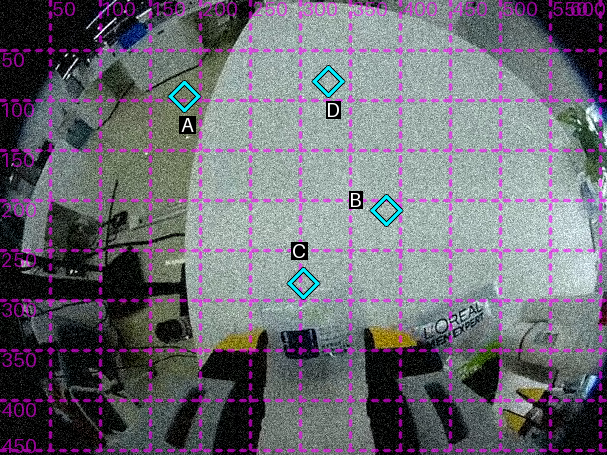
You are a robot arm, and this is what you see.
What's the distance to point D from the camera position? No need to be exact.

0.16m.

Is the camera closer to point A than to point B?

No.

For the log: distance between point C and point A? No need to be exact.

1.83m.

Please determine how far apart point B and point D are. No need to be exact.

0.15m.

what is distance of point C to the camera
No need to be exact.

0.13m.

